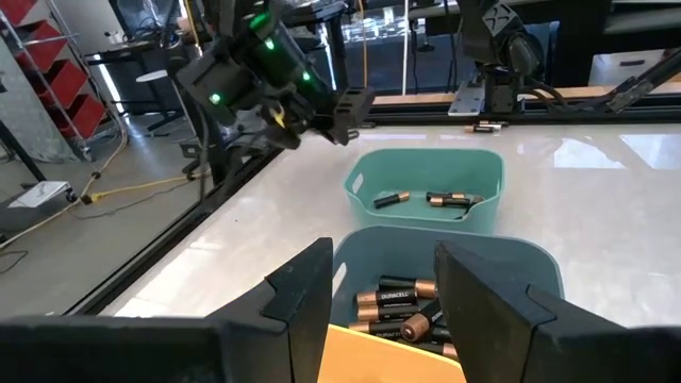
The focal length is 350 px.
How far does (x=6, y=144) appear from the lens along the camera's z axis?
2.682m

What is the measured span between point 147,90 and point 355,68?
2.522 metres

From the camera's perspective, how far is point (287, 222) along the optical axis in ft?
1.418

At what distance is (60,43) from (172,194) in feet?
7.169

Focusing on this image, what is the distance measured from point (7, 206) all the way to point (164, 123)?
169.4 cm

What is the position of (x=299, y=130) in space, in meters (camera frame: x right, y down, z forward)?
(-0.054, -0.079, 0.425)

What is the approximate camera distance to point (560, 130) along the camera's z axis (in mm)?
507

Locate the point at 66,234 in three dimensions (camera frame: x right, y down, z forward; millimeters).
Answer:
(-1883, 272, 2315)

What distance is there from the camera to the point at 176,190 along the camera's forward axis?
2.544 metres

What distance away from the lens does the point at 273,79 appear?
392 millimetres

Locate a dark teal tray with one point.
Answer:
(500, 262)

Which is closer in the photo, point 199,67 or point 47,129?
point 199,67

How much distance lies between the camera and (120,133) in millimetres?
3802

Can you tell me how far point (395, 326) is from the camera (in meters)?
0.261

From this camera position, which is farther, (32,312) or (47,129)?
(47,129)

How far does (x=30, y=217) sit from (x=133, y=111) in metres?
1.769

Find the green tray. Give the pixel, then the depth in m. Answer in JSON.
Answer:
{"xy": [426, 199], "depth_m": 0.410}

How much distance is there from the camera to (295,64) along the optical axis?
395 millimetres

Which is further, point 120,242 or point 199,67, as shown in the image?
point 120,242
